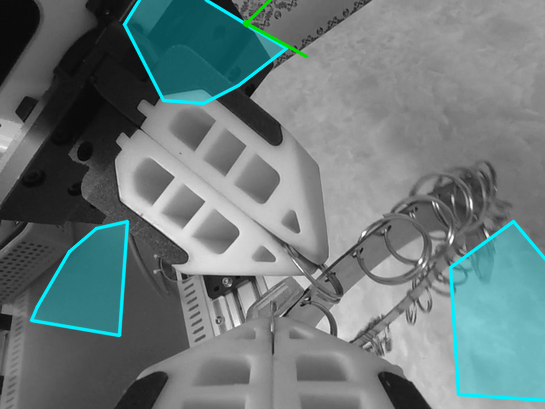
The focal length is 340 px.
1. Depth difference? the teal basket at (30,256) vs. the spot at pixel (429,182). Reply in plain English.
Close to 7.7 inches.
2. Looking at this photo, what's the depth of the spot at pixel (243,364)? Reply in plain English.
It's about 2.8 inches away.
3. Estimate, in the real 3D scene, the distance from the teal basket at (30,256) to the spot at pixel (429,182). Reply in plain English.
Roughly 25.7 inches in a straight line.
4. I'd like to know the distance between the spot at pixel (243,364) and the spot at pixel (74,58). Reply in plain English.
Roughly 3.9 inches in a straight line.
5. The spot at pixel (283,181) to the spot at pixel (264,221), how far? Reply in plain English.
Best guess: 0.5 inches.
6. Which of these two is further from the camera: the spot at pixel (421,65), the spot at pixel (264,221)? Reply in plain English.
It's the spot at pixel (421,65).
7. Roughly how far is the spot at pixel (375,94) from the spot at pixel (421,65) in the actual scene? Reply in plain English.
It comes to 2.9 inches.
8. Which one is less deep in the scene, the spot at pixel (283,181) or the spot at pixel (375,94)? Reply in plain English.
the spot at pixel (283,181)
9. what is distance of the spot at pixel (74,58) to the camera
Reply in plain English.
The camera is 3.9 inches from the spot at pixel (74,58).
